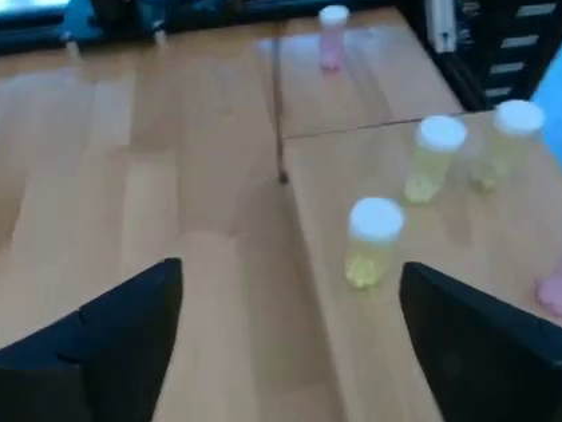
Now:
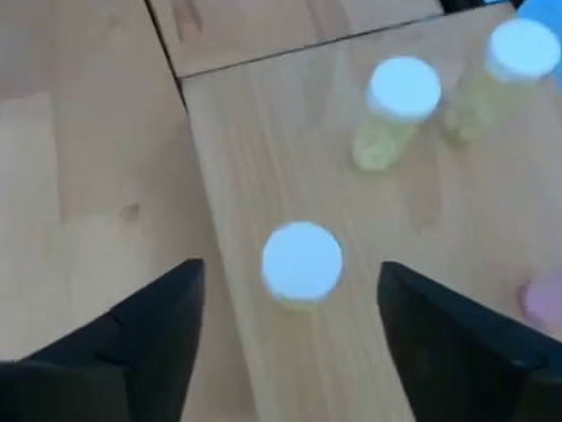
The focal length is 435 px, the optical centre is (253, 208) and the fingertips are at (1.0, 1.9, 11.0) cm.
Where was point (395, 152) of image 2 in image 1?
[435, 188]
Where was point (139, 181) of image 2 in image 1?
[237, 213]
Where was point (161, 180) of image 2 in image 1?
[254, 214]
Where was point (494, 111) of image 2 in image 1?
[506, 162]
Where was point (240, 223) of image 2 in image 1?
[321, 229]
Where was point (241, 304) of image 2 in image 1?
[323, 285]
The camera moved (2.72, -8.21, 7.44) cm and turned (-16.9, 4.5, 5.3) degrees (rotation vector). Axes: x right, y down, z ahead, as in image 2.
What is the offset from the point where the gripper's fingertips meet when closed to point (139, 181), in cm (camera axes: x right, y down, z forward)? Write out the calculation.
Match in image 1: (237, 213)
Lens distortion: small
Without the rotation = (237, 213) rotated by (16.9, -4.5, -5.3) degrees = (195, 84)
Disparity in y = 84 - 181 = -97 px
Pixels from centre = 84 - 208 = -124 px
Depth = (focal length * move down - pixels from centre * move ahead) / disparity = (435 * (-8.21) - (-124) * 7.44) / (-97) = (-3571.35 - (-922.56)) / (-97) = -2648.79 / (-97) = 27.3 cm
Right of the camera = (x - centre x) * depth / focal length = (139 - 253) * 27.3 / 435 = -7.2 cm
Down from the camera = (y - centre y) * depth / focal length = (181 - 208) * 27.3 / 435 = -1.7 cm
From the fingertips = (right, down, depth) - fingertips = (-7.2, -1.7, 27.3) - (1.0, 1.9, 11.0) = (-8.2, -3.6, 16.3) cm
Would closing now pinch that exact spot? no
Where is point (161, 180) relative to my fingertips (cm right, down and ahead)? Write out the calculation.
Match in image 1: (254, 214)
Lens distortion: small
Without the rotation = (254, 214) rotated by (16.9, -4.5, -5.3) degrees = (213, 84)
Disparity in y = 84 - 180 = -96 px
Pixels from centre = 84 - 208 = -124 px
Depth = (focal length * move down - pixels from centre * move ahead) / disparity = (435 * (-8.21) - (-124) * 7.44) / (-96) = (-3571.35 - (-922.56)) / (-96) = -2648.79 / (-96) = 27.6 cm
Right of the camera = (x - centre x) * depth / focal length = (161 - 253) * 27.6 / 435 = -5.8 cm
Down from the camera = (y - centre y) * depth / focal length = (180 - 208) * 27.6 / 435 = -1.8 cm
From the fingertips = (right, down, depth) - fingertips = (-5.8, -1.8, 27.6) - (1.0, 1.9, 11.0) = (-6.8, -3.7, 16.6) cm
Would closing now pinch that exact spot? no
